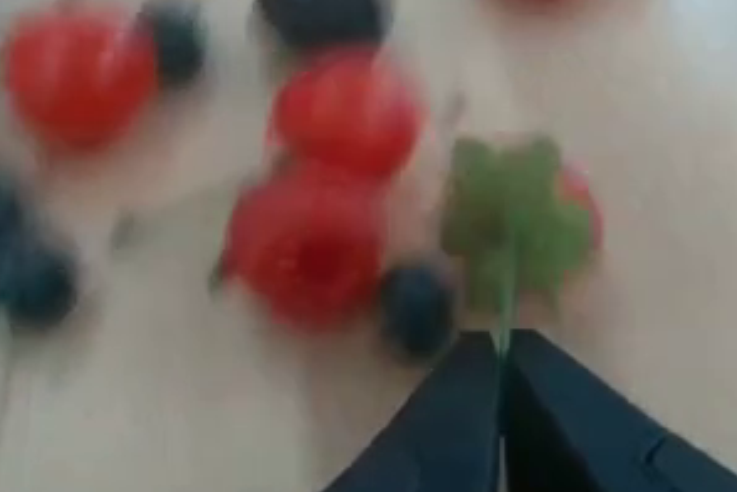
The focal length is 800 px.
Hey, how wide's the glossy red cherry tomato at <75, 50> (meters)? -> About 0.024 meters
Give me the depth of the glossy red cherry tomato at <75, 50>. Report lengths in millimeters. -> About 134 millimeters
